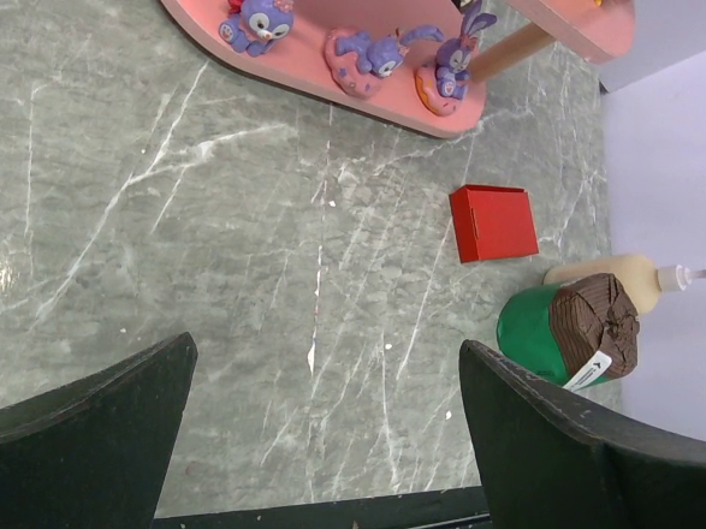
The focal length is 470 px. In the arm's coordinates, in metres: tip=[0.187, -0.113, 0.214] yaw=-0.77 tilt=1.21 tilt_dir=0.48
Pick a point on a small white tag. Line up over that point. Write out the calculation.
Small white tag: pixel (600, 361)
Spot straight below the gripper: (132, 367)
Gap right in the image ~ 0.408 m
Gap up in the image ~ 0.019 m
Image right, in the arm's axes = (cos(yaw), sin(yaw)) = (cos(-0.77), sin(-0.77)) = (0.718, -0.696)
Image up, in the arm's axes = (-sin(yaw), cos(yaw)) = (0.696, 0.718)
Move = gap right * image right + gap up * image up = 0.408 * (0.718, -0.696) + 0.019 * (0.696, 0.718) = (0.306, -0.270) m
Goal = tip + move = (0.187, -0.113) + (0.306, -0.270) = (0.493, -0.383) m
Distance to move = sqrt(0.306**2 + (-0.270)**2) = 0.408 m
Lined up already (within 0.02 m)? 0.408 >= 0.02, so no
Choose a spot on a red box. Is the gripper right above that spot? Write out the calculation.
Red box: pixel (491, 215)
Spot straight below the gripper: (132, 367)
Gap right in the image ~ 0.361 m
Gap up in the image ~ 0.185 m
Image right, in the arm's axes = (cos(yaw), sin(yaw)) = (cos(-0.77), sin(-0.77)) = (0.718, -0.696)
Image up, in the arm's axes = (-sin(yaw), cos(yaw)) = (0.696, 0.718)
Move = gap right * image right + gap up * image up = 0.361 * (0.718, -0.696) + 0.185 * (0.696, 0.718) = (0.388, -0.118) m
Goal = tip + move = (0.187, -0.113) + (0.388, -0.118) = (0.575, -0.231) m
Distance to move = sqrt(0.388**2 + (-0.118)**2) = 0.406 m
Lined up (within 0.02 m)? 0.406 >= 0.02, so no
